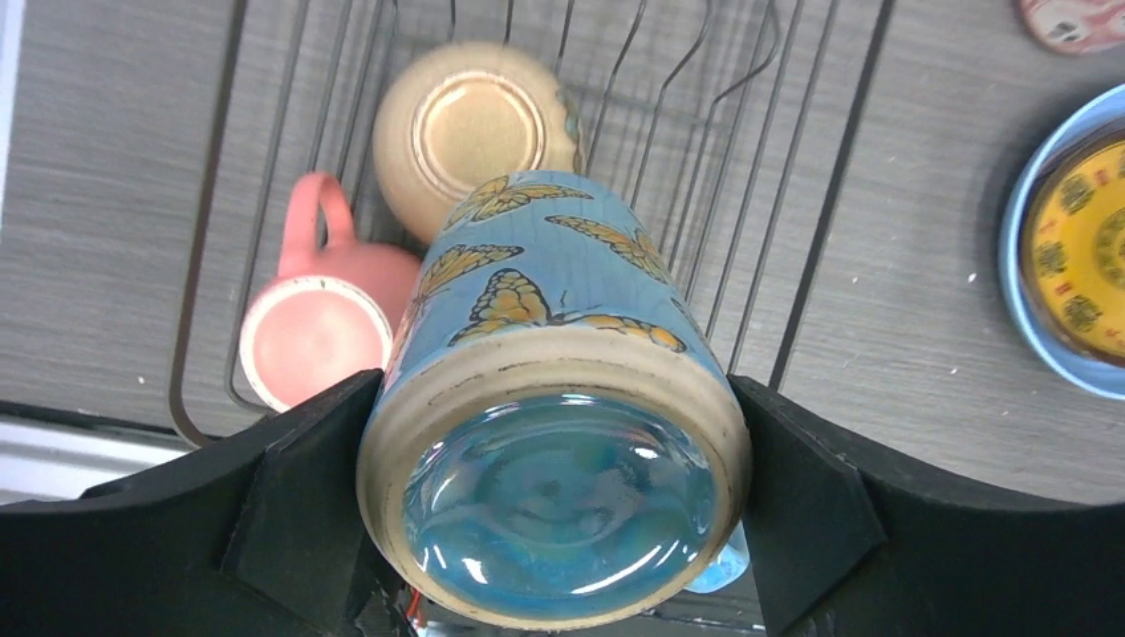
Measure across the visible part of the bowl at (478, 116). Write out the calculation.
Real size ≈ 9.6 cm
Edges: (376, 172), (561, 87)
Size in pixels = √((561 − 376)² + (172 − 87)²) = 204 px
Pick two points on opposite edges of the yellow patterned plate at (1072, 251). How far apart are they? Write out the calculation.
Real size ≈ 11.9 cm
Edges: (1073, 155), (1073, 348)
Size in pixels = 348 − 155 = 193 px
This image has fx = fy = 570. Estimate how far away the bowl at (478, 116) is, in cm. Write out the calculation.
Distance = focal length × real size ÷ size in pixels = 570 × 9.6 ÷ 204 = 26.8 cm
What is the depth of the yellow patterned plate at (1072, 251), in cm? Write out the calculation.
Distance = focal length × real size ÷ size in pixels = 570 × 11.9 ÷ 193 = 35.1 cm
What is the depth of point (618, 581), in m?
0.12
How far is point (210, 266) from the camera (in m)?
0.33
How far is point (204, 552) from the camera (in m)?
0.08
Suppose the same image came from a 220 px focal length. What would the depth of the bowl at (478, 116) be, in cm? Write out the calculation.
Distance = focal length × real size ÷ size in pixels = 220 × 9.6 ÷ 204 = 10.4 cm
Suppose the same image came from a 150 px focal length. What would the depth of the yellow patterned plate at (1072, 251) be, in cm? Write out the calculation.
Distance = focal length × real size ÷ size in pixels = 150 × 11.9 ÷ 193 = 9.2 cm
